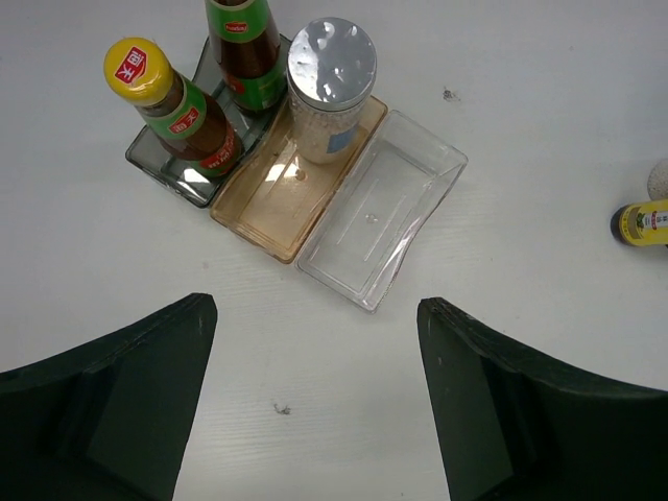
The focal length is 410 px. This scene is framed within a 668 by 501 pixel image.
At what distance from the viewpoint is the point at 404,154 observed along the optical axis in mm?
408

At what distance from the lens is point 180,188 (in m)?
0.34

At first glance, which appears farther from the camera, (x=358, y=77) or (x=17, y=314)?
(x=17, y=314)

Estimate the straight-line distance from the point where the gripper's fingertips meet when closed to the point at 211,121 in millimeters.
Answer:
191

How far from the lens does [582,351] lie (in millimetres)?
415

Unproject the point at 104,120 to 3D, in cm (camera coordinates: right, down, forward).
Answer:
(-21.9, -13.3, 39.2)

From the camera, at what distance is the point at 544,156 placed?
416 mm

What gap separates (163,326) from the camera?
0.351 ft

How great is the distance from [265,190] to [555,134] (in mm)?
303

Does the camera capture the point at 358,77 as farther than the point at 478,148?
No

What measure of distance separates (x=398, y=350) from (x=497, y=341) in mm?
319

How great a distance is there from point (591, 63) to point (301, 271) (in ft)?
1.22

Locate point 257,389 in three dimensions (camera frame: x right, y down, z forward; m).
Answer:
(-0.071, 0.130, 0.398)

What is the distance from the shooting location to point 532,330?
413 mm

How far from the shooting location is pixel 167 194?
0.40 meters

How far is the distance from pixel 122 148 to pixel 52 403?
386 mm

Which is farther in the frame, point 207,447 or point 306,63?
point 207,447

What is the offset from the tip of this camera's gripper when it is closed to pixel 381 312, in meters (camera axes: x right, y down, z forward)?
(0.057, 0.038, 0.256)

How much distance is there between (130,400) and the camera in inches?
3.50

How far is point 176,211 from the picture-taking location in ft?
1.30

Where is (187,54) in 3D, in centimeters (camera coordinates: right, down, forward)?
(-14.0, -19.9, 39.7)

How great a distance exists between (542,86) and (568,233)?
0.15 meters

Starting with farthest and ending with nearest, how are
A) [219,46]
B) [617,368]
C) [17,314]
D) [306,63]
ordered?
[617,368], [17,314], [219,46], [306,63]

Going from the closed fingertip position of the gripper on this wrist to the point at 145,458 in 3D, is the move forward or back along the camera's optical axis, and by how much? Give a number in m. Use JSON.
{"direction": "back", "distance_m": 0.053}

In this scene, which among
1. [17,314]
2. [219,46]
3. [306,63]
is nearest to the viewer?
[306,63]

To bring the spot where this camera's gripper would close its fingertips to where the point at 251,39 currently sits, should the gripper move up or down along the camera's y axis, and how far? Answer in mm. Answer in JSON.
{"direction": "up", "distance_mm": 164}
